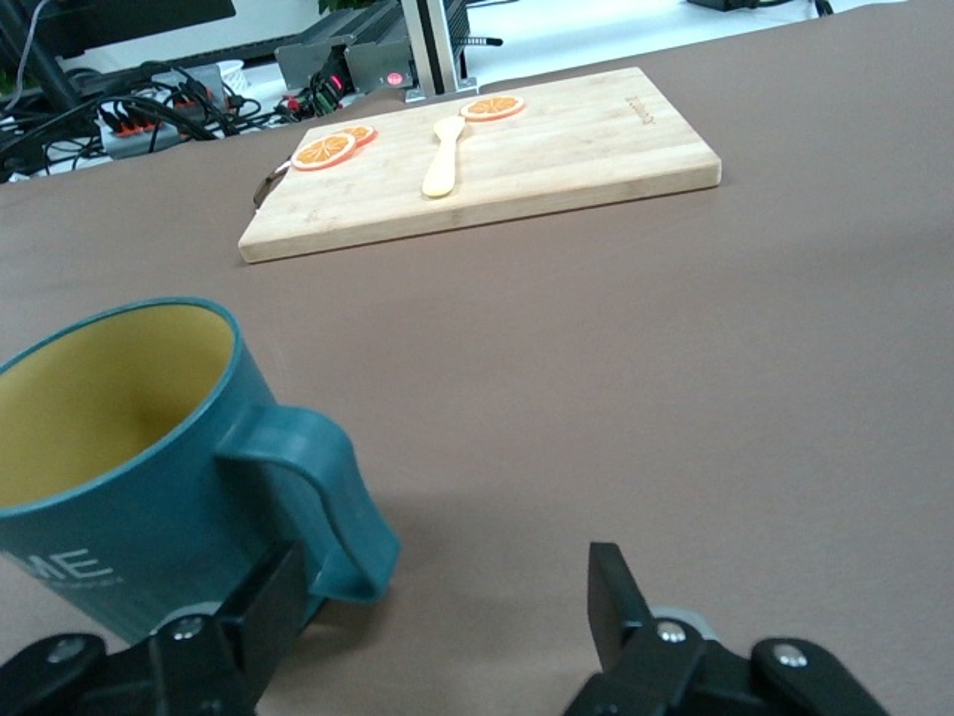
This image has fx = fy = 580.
Input: Is the teal handle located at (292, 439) located at the right of the gripper, in this picture?
A) No B) Yes
Output: A
Input: Sideways adjustment for the cup?
A) left 6.3 cm B) right 6.3 cm
Output: A
Input: How far into the scene is the teal handle, counting from the camera?
A) 6.7 cm B) 21.2 cm C) 9.8 cm D) 14.4 cm
Output: D
Input: How far above or below the gripper's pointing line does the cup sit in the in-hand camera?
A) down 4.1 cm B) up 4.1 cm
Output: B
Input: Find the depth of the cup.
A) 13.1 cm B) 8.1 cm
Output: A
